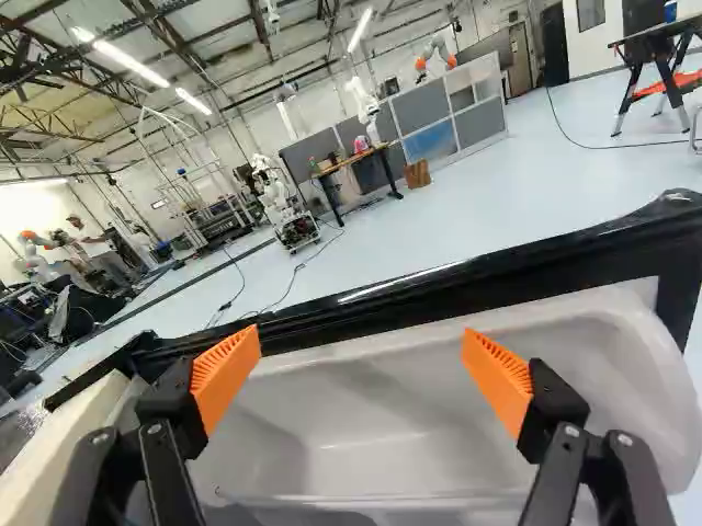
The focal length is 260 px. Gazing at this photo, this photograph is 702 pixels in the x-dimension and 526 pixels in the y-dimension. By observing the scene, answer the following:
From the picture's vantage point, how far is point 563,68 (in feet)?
22.278

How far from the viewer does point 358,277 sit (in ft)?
6.831

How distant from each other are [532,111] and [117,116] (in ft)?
30.526

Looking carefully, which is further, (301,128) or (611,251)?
(301,128)

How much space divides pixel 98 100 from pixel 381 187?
6.490 meters

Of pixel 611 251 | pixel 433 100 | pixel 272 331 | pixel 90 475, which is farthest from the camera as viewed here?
pixel 433 100

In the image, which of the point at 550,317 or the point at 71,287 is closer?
the point at 550,317

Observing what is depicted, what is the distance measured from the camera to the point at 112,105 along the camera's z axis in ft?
18.689

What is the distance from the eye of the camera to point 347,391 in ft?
0.830

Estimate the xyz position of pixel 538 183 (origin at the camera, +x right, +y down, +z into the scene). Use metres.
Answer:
(1.591, -0.822, 2.353)

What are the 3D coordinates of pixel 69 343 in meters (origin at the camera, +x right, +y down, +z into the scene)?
(-4.372, 1.036, 3.783)

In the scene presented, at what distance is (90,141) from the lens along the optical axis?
19.965ft

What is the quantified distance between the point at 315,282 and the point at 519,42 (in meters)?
9.650

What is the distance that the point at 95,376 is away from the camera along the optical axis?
0.239 m

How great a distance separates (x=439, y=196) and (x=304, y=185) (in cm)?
185.8

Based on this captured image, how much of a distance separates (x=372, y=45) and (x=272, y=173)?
6525 mm

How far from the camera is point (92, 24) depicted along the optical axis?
3598mm

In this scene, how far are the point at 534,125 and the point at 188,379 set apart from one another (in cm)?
555.3

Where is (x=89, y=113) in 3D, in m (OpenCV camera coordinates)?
(-6.052, -3.575, 5.560)

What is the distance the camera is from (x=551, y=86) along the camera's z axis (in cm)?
728.9

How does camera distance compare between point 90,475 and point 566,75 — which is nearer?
point 90,475

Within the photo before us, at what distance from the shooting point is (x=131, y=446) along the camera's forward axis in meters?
0.099

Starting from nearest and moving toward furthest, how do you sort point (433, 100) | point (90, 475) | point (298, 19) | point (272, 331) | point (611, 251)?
point (90, 475)
point (611, 251)
point (272, 331)
point (433, 100)
point (298, 19)
